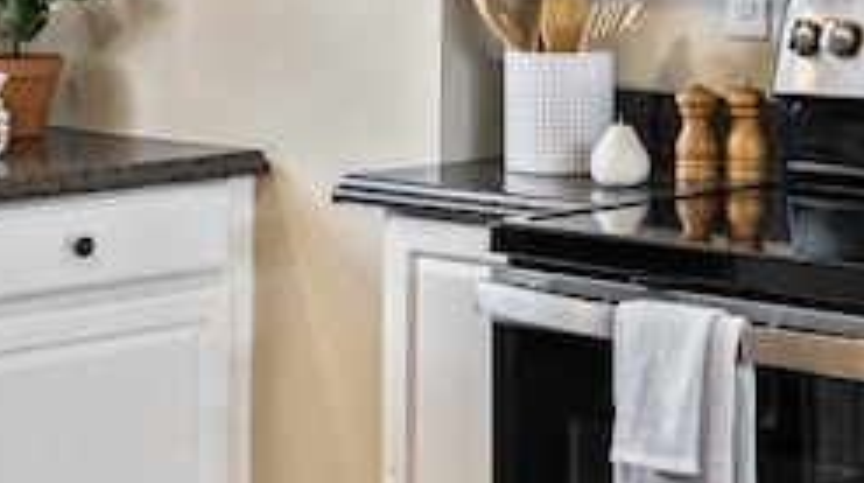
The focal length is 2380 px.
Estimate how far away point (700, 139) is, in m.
3.443
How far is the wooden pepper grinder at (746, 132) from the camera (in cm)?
344.9
